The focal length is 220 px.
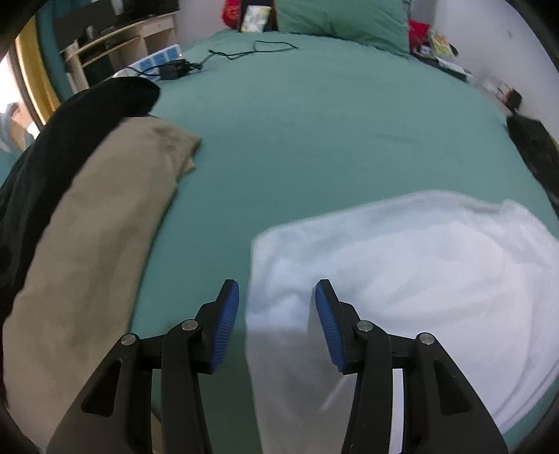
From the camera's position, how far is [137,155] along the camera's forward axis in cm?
13.1

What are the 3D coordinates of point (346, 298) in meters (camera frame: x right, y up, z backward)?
(0.043, -0.042, -0.123)

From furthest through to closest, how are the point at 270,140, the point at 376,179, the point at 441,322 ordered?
the point at 270,140, the point at 376,179, the point at 441,322

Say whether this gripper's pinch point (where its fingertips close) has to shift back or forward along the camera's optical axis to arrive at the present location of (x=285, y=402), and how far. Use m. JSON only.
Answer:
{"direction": "back", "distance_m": 0.037}

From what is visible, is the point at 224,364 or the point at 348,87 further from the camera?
the point at 348,87

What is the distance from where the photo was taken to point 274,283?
13.1 cm

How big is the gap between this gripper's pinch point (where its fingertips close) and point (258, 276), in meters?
0.013

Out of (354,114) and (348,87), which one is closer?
(354,114)

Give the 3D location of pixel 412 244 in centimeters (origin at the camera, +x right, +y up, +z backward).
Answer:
(9.8, -1.1, -13.4)

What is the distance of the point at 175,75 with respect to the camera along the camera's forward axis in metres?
0.337

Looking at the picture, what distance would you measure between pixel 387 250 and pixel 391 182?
0.253 feet

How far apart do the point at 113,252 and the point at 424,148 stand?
327mm

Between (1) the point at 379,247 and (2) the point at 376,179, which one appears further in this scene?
(2) the point at 376,179

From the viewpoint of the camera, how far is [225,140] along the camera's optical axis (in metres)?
0.207

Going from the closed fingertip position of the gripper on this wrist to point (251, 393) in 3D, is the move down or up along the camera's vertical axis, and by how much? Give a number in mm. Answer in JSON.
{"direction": "down", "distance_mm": 59}

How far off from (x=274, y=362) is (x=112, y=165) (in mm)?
167

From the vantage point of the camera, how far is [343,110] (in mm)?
244

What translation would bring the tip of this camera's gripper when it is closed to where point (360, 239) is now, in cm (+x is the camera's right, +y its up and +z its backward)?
(5.8, 2.8, -1.2)

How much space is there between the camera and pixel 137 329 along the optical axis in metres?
0.112

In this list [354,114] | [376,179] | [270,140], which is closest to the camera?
[376,179]

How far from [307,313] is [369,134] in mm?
205

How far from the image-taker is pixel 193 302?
124 mm

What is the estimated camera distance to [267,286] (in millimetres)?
130

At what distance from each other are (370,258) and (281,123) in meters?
0.174

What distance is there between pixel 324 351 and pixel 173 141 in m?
0.194

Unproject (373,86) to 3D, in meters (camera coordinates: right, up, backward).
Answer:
(0.180, 0.268, -0.309)

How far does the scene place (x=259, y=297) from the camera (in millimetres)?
126
